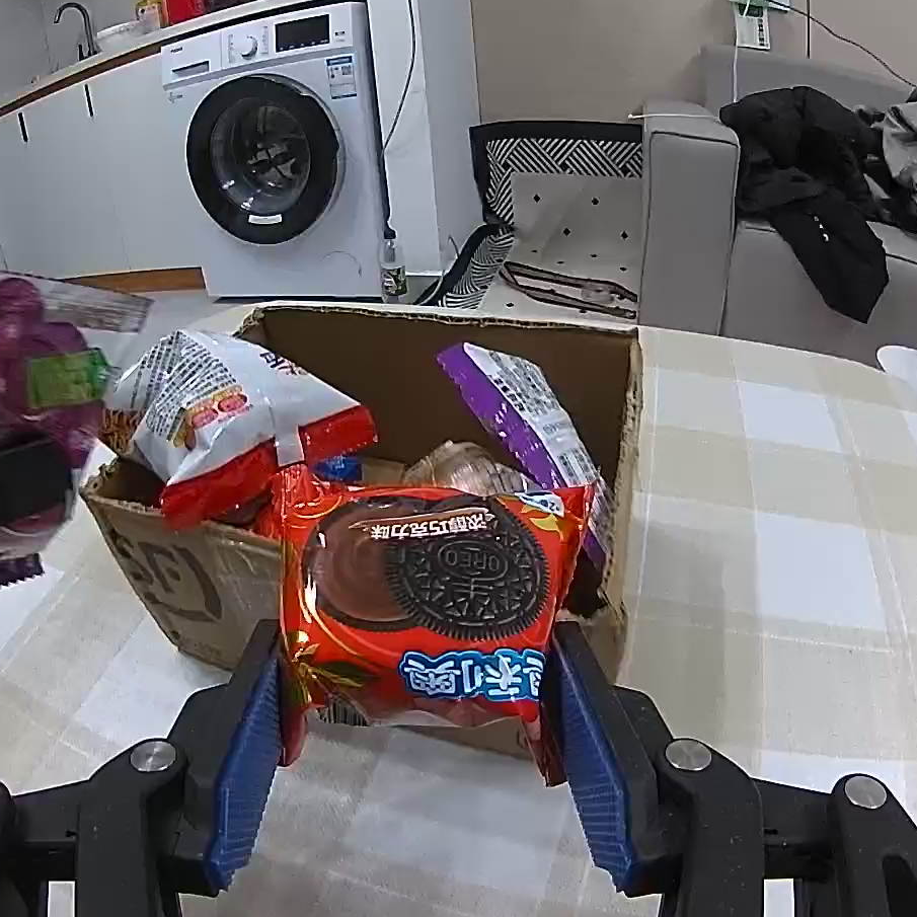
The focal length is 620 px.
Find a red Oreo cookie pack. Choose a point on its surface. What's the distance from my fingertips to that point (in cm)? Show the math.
Where the fingertips would meet: pixel (423, 656), depth ≈ 12.9 cm
Red Oreo cookie pack: pixel (419, 599), depth ≈ 10.8 cm
Forward = object depth − fingertip depth = 10.8 − 12.9 = -2.1 cm
Right of the fingertips ≈ -0.1 cm
Down from the fingertips ≈ -1.6 cm
Straight-line distance = √(forward² + right² + down²) = √((-2.1)² + (-0.1)² + (-1.6)²) = 2.6 cm
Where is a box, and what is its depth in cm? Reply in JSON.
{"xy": [206, 581], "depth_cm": 24.0}
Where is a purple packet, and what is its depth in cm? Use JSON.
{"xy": [510, 398], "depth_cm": 22.6}
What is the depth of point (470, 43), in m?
1.952
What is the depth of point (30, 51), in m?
2.228
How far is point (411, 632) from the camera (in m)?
0.104
